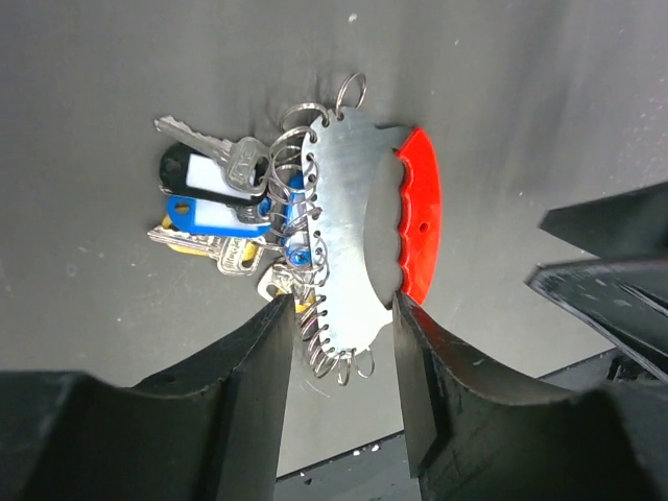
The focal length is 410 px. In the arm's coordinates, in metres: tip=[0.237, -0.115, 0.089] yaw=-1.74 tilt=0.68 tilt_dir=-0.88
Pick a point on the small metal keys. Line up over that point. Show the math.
Small metal keys: at (241, 165)
Where the gripper would land: (276, 242)
Gap right in the image ≈ -0.015 m
Gap up in the image ≈ 0.041 m
Image right, in the arm's axes = (cos(yaw), sin(yaw)) = (cos(-1.74), sin(-1.74)) = (-0.168, -0.986)
Image up, in the arm's axes = (-sin(yaw), cos(yaw)) = (0.986, -0.168)
Move = gap right × image right + gap up × image up = -0.015 × (-0.168, -0.986) + 0.041 × (0.986, -0.168) = (0.043, 0.008) m
Goal = tip + move = (0.237, -0.115) + (0.043, 0.008) = (0.280, -0.107) m
Distance to move = √(0.043² + 0.008²) = 0.044 m
Lined up to begin with (within 0.02 m)? 0.044 ≥ 0.02, so no
